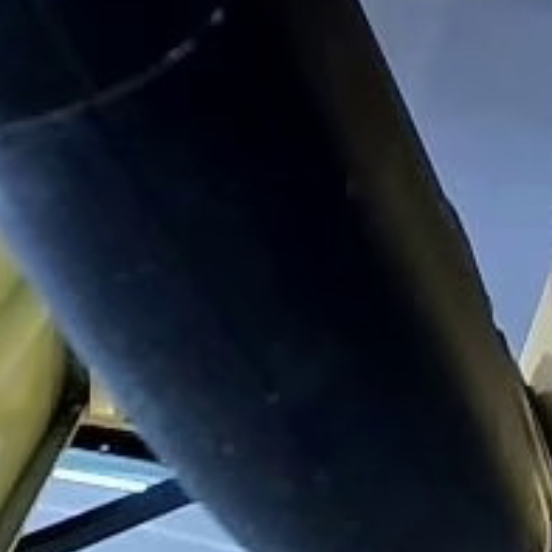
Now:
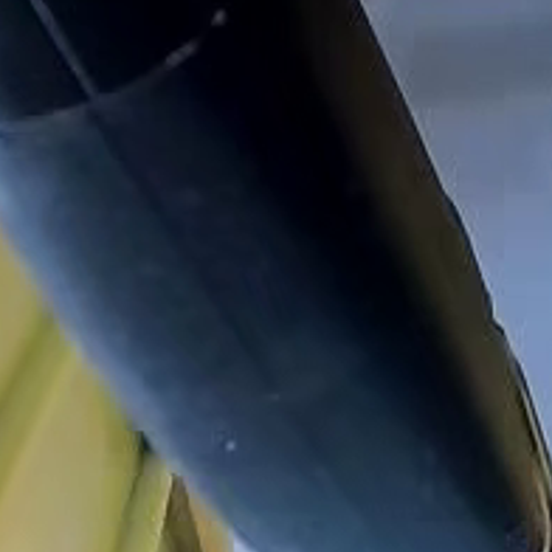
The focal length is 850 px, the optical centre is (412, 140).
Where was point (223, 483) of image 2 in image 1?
on the gripper
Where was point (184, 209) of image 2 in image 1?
on the gripper
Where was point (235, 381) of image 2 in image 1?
on the gripper
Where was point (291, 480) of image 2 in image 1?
on the gripper
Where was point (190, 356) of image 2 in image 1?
on the gripper
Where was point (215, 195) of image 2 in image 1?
on the gripper
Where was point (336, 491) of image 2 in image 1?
on the gripper
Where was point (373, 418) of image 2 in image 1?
on the gripper
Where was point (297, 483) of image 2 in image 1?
on the gripper
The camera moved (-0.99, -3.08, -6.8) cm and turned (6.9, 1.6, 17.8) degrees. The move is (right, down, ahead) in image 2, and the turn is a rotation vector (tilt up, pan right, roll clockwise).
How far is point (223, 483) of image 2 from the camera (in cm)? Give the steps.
Match in image 1: it moves with the camera, so can't triangulate
Depth: about 8.0 cm
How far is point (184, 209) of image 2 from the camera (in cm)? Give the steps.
Match in image 1: it moves with the camera, so can't triangulate
Depth: about 6.0 cm
